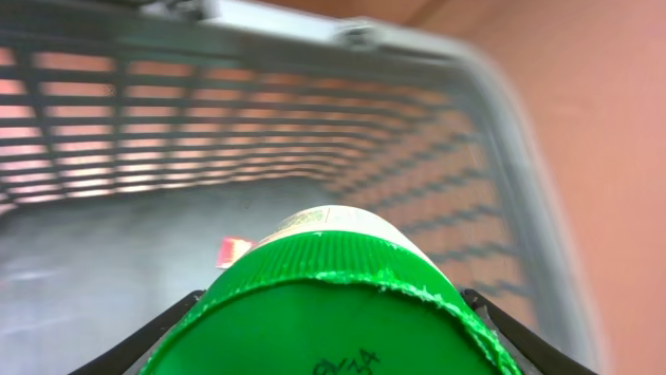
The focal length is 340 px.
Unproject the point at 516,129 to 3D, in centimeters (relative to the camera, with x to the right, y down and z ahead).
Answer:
(15.7, -5.0, 29.2)

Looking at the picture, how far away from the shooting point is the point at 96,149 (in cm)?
23.7

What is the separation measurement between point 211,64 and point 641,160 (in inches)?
19.81

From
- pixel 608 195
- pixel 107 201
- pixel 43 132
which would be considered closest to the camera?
pixel 43 132

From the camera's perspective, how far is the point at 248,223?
1.296 ft

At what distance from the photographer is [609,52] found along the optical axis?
1.417 feet

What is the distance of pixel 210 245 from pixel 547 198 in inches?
12.79

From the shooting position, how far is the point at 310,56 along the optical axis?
8.30 inches

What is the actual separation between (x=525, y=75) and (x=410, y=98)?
1.038 feet

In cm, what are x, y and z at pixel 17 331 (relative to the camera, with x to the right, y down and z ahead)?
(-24.6, 11.2, 26.7)

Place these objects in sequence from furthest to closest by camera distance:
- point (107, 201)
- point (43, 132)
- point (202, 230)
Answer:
point (202, 230)
point (107, 201)
point (43, 132)

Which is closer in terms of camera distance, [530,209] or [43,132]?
[43,132]

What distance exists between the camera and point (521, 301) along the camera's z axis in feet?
0.958

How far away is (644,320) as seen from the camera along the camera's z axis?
431mm

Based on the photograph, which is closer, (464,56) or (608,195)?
(464,56)

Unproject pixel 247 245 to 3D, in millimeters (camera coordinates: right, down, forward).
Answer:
(-95, 65, 385)

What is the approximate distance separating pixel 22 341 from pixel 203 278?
142 mm

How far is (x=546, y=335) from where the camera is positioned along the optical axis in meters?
0.278

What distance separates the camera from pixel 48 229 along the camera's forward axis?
0.294 metres

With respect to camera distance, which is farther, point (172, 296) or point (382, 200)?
point (382, 200)

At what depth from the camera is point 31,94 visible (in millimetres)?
171

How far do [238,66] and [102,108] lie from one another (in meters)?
0.083

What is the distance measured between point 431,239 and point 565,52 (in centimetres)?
34.7
